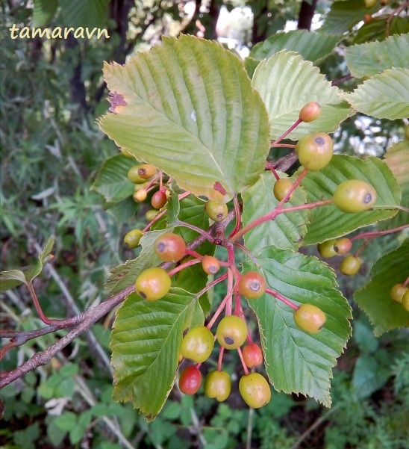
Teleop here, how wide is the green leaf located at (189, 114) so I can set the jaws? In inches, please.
1.7 inches
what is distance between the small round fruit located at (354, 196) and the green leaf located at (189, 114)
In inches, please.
2.4 inches
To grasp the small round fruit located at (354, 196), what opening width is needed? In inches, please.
0.4 inches
